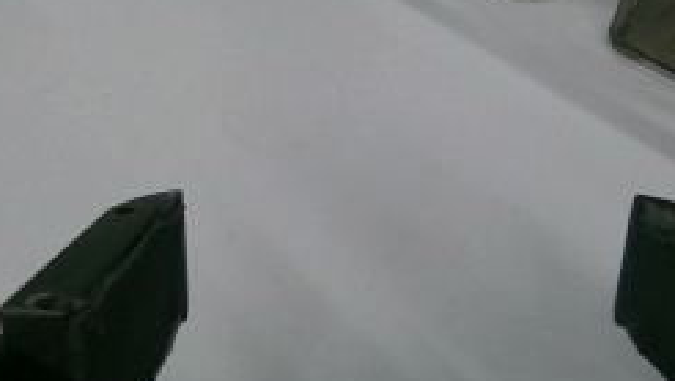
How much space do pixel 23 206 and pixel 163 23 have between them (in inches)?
3.44

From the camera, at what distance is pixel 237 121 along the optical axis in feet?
0.620

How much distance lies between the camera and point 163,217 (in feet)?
0.284

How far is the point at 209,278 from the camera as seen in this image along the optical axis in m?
0.155

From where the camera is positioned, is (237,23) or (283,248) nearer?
(283,248)

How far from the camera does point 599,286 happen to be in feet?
0.483

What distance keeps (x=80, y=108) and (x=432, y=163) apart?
0.116 metres

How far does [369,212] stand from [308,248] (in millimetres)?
20

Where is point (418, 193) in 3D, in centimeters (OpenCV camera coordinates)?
(2.3, 0.1, 16.8)

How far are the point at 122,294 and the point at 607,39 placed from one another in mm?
187

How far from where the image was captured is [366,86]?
19.5 centimetres

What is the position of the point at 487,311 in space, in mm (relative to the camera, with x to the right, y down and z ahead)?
(36, 29, 145)

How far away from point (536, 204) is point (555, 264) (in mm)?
19

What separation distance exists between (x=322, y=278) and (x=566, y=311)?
0.198ft

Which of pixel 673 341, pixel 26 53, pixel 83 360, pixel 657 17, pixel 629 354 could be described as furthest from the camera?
pixel 26 53

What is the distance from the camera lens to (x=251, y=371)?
13.9 cm

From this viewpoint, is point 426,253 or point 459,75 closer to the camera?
point 426,253

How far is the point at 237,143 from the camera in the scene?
183mm

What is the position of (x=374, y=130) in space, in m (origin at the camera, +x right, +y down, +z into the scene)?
(0.011, -0.019, 0.183)

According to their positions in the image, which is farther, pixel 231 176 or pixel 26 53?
pixel 26 53

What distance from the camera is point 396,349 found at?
0.140m

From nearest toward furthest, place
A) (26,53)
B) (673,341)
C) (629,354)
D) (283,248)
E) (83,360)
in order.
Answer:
(83,360) → (673,341) → (629,354) → (283,248) → (26,53)

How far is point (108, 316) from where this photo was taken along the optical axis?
0.225 ft
